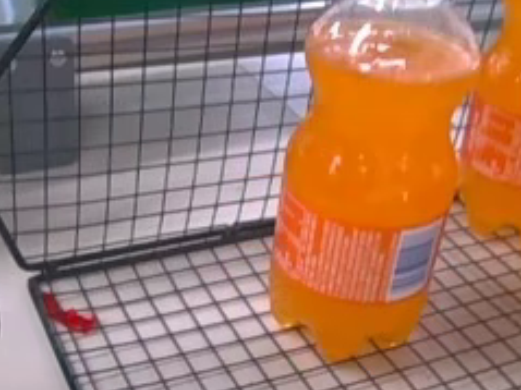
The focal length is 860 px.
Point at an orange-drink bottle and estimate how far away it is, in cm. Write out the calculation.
Location: (389, 51)
Opposite edges: (303, 121), (451, 147)
Span in the image = √((451 − 303)² + (147 − 121)²) = 150 px
Actual span ≈ 5.1 cm
Distance from the camera = focal length × actual span / span in the image = 860 × 5.1 / 150 = 29.2 cm
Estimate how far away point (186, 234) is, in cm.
39.7
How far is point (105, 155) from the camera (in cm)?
45.2
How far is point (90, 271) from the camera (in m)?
0.375
